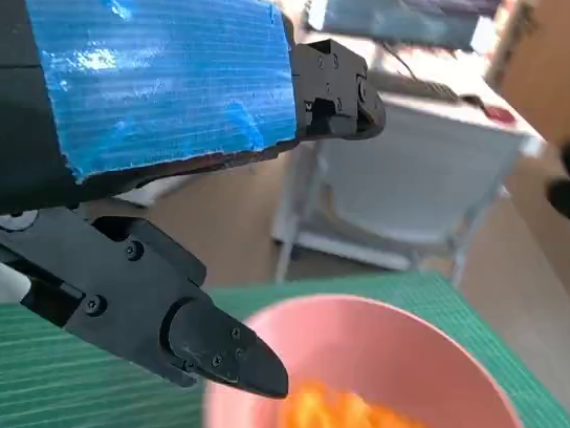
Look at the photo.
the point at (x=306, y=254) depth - 1.64 metres
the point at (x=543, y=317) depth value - 1.56 metres
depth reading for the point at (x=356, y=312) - 0.34 metres
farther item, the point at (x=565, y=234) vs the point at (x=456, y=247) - the point at (x=565, y=234)
